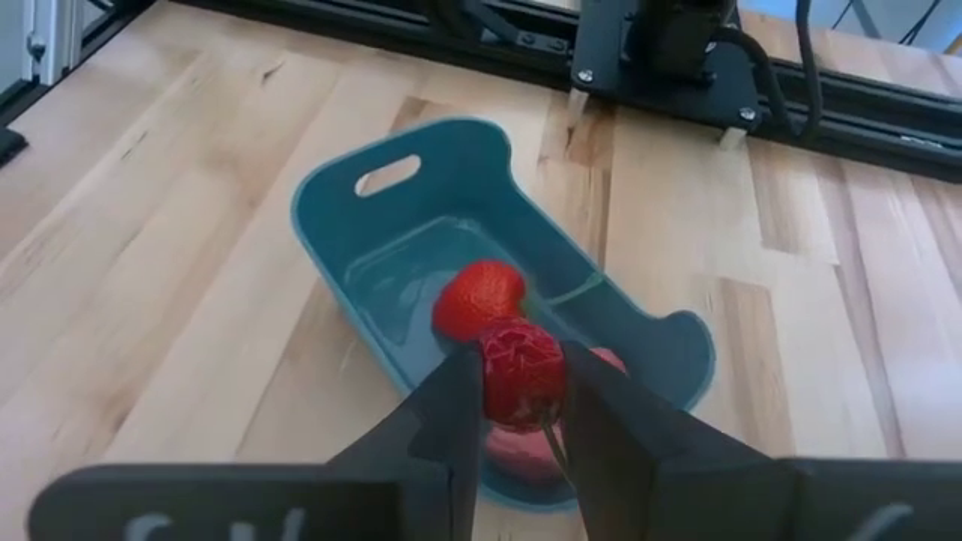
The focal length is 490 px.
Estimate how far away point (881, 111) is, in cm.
35.2
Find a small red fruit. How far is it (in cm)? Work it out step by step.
Position in the image: (483, 295)
Edge pixels: (434, 319), (522, 277)
Span in pixels = √((522 − 434)² + (319 − 277)²) = 98 px
Physical span ≈ 4.2 cm
Distance from the camera = focal length × physical span / span in pixels = 490 × 4.2 / 98 = 21.0 cm
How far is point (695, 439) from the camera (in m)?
0.063
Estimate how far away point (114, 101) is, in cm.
28.5
